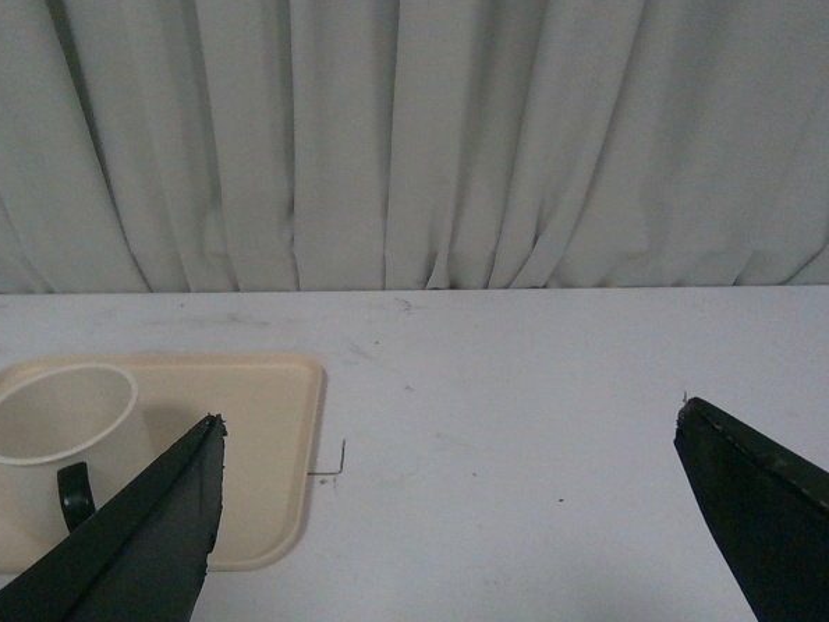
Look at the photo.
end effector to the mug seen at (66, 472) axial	15.1 cm
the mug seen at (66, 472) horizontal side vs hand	left
